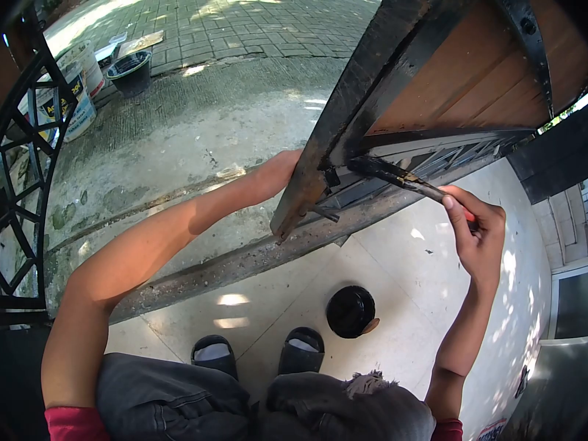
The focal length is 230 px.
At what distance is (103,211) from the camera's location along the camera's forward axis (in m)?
0.576

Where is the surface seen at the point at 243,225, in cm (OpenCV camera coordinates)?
(-14.4, 1.4, 63.6)

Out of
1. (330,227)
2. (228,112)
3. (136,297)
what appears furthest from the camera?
(228,112)

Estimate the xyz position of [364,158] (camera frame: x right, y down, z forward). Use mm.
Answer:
(86, -76, 263)

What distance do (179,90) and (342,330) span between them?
4.180 feet

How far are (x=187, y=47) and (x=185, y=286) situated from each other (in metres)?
1.549

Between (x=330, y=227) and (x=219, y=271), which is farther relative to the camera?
(x=330, y=227)

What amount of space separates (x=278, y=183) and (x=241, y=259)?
0.403 m

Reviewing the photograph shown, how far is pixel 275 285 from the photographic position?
22.72 inches

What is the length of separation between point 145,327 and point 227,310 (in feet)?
0.802

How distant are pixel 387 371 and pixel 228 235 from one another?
2.211ft

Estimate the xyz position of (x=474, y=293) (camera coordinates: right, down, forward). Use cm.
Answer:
(23.8, 9.3, 21.6)

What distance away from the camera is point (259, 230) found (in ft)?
2.093

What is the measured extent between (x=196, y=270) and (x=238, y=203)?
398 millimetres

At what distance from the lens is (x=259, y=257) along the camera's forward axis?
0.660 m

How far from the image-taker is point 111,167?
0.676 m

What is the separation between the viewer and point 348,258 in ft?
2.138

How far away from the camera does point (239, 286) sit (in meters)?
0.560

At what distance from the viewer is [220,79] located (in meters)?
0.983

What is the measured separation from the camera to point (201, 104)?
2.919 feet

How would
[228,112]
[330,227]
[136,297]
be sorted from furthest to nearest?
[228,112] → [330,227] → [136,297]

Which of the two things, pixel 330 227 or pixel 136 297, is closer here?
pixel 136 297
